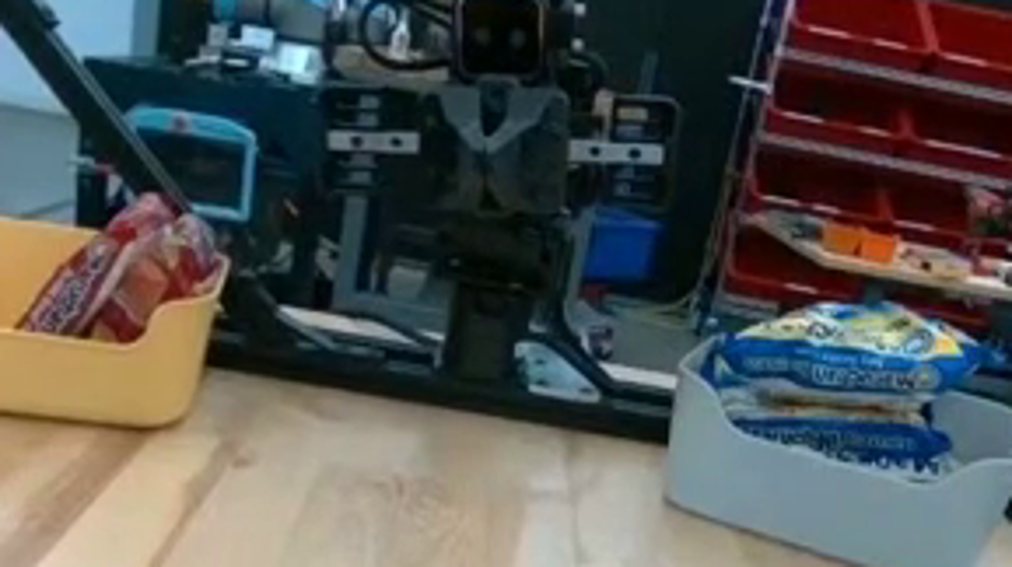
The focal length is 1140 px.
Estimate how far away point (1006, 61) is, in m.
3.94
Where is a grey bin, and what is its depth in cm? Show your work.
Location: (901, 523)
Edge pixels: (670, 431), (1006, 503)
Apparent size = √((1006 - 670)² + (503 - 431)²) = 344 px
Real size ≈ 18.1 cm
Depth = focal length × real size / apparent size = 1140 × 18.1 / 344 = 60.0 cm
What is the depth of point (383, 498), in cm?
59.5
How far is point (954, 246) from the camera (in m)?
3.42
